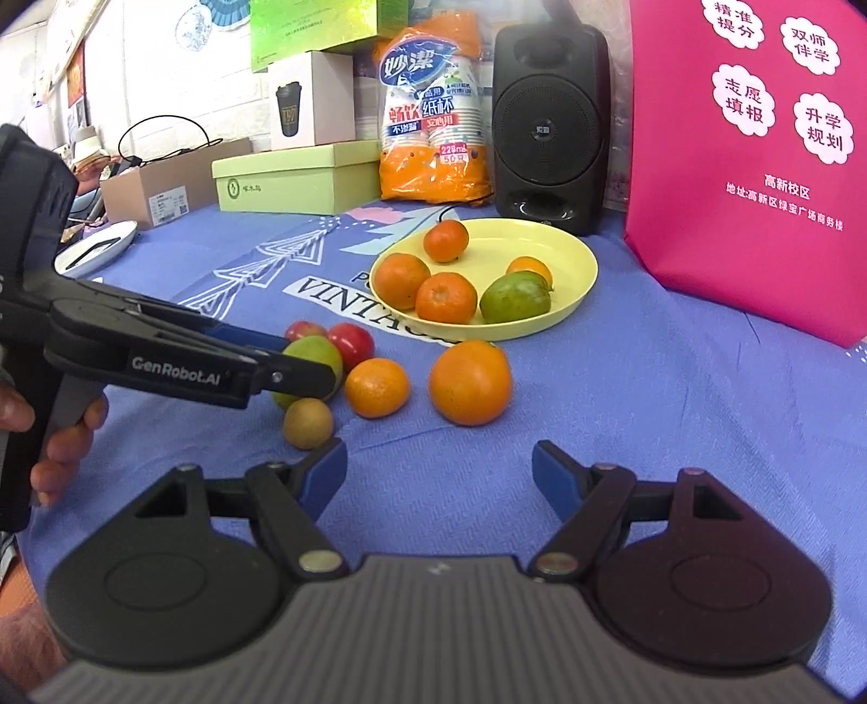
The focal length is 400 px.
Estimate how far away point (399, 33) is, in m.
0.424
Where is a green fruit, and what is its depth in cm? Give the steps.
Pixel: (519, 294)
Endpoints: (479, 305), (548, 288)
Apparent span = sqrt((548 - 479)^2 + (305 - 288)^2) = 71 px
Real span ≈ 4.6 cm
Distance = focal length * real span / apparent span = 400 * 4.6 / 71 = 25.9 cm
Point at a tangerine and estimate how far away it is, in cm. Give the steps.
Pixel: (471, 377)
Endpoints: (460, 342), (480, 425)
Apparent span = sqrt((480 - 460)^2 + (425 - 342)^2) = 85 px
Real span ≈ 4.3 cm
Distance = focal length * real span / apparent span = 400 * 4.3 / 85 = 20.2 cm
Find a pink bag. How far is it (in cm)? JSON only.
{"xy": [748, 199], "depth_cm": 24.7}
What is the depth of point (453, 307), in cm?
25.7
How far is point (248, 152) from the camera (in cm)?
70.6
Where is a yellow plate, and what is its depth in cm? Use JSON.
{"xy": [498, 240], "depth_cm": 38.7}
